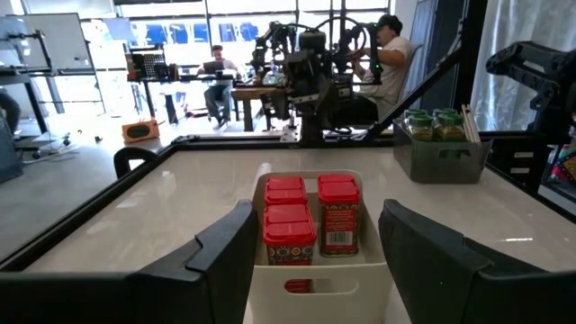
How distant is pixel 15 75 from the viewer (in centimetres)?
302.8

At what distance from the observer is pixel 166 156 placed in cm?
72.5

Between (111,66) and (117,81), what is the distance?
0.17m

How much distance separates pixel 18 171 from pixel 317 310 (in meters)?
3.48

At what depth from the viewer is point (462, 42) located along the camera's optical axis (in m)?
0.63

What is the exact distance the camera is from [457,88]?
2.183ft

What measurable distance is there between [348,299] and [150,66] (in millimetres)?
3127

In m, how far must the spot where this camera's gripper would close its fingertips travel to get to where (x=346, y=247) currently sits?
0.23

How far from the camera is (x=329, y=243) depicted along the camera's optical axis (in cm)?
32.4

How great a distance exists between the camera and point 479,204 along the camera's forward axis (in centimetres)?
47.2

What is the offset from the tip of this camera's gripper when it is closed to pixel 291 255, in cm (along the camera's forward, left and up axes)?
(14.9, 0.9, -6.1)

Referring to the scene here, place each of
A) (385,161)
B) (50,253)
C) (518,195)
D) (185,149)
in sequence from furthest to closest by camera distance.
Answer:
(185,149) > (385,161) > (518,195) > (50,253)

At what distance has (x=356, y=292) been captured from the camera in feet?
0.79

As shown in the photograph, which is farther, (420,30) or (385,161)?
(420,30)

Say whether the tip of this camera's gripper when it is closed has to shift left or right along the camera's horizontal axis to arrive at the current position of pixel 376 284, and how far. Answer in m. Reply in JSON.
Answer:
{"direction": "right", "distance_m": 0.061}

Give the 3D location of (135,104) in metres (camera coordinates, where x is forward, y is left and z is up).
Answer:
(3.311, 1.772, 0.693)

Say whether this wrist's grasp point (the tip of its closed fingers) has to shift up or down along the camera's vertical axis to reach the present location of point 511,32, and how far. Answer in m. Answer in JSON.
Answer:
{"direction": "up", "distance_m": 1.094}

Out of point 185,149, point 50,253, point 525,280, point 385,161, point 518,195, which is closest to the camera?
point 525,280

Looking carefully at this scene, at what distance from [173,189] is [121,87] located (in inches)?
138.00

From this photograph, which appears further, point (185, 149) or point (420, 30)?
point (420, 30)

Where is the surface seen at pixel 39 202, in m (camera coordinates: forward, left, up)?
(2.075, 1.810, -0.270)

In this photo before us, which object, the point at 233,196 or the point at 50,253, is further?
the point at 233,196

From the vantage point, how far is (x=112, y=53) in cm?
326.9

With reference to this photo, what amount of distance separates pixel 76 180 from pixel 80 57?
5.434 feet

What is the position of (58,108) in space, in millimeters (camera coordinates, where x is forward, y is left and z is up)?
(3491, 2816, 691)

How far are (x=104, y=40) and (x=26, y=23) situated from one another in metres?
0.75

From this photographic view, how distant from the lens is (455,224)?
16.62 inches
